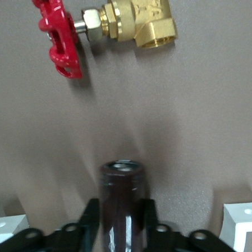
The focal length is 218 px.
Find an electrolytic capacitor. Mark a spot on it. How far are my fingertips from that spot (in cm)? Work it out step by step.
Where the fingertips would meet: at (121, 219), depth ≈ 16.4 cm
Electrolytic capacitor: at (121, 191), depth ≈ 13.3 cm
Forward = object depth − fingertip depth = 13.3 − 16.4 = -3.1 cm
Right of the fingertips ≈ 0.3 cm
Down from the fingertips ≈ -2.9 cm
Distance = √(forward² + right² + down²) = √((-3.1)² + 0.3² + (-2.9)²) = 4.3 cm
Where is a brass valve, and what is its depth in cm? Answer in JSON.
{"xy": [134, 22], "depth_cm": 11.7}
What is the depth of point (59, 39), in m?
0.106
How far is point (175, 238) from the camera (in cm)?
11.4
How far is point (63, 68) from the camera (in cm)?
12.1
